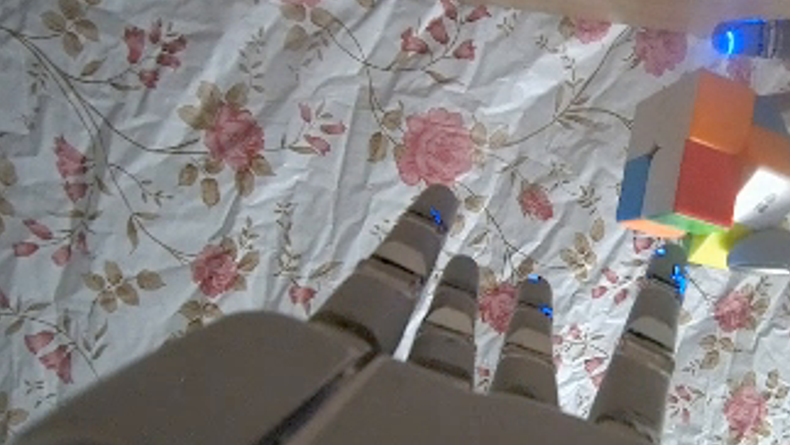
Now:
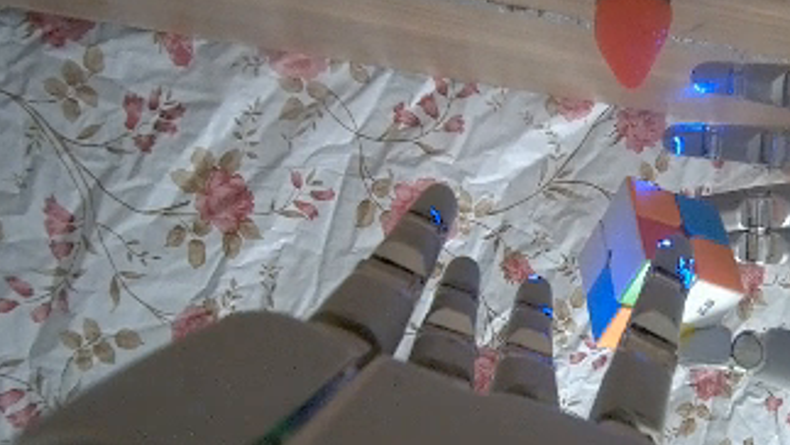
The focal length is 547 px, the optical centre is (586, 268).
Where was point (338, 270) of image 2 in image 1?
[353, 207]
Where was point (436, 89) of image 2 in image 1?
[445, 13]
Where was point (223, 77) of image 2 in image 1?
[223, 5]
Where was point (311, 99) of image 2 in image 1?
[316, 26]
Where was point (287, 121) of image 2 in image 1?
[292, 51]
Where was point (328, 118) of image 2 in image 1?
[335, 47]
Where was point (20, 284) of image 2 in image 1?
[39, 228]
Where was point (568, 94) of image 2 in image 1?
[583, 13]
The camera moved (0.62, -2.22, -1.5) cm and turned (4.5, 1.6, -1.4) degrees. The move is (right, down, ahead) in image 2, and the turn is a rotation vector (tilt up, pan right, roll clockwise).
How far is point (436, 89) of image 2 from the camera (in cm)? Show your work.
Same point in image 1: (445, 13)
Lens distortion: small, but non-square pixels can throw off triangulation
Estimated depth ≈ 58.6 cm
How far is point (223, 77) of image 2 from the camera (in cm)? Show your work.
Same point in image 1: (223, 5)
Lens distortion: small, but non-square pixels can throw off triangulation
Estimated depth ≈ 54.1 cm
